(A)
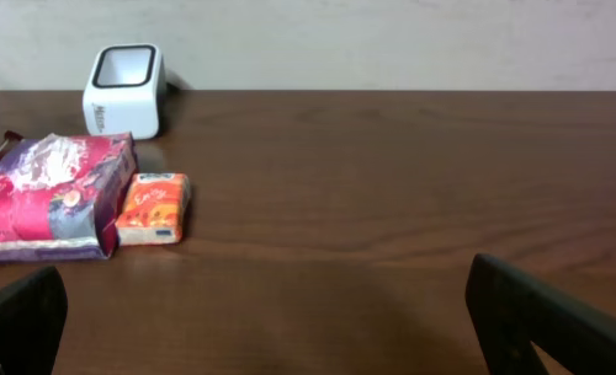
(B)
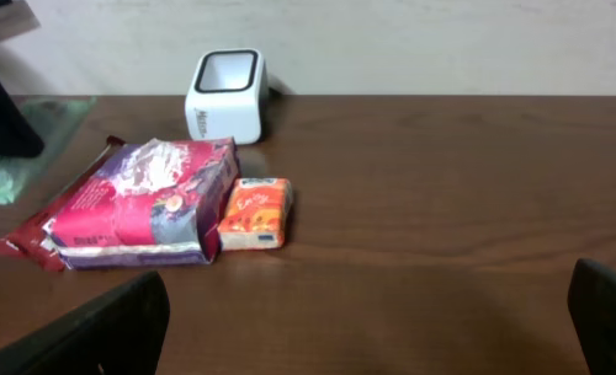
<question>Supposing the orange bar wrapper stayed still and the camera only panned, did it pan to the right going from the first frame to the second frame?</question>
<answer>No.</answer>
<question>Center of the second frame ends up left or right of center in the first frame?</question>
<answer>Left.</answer>
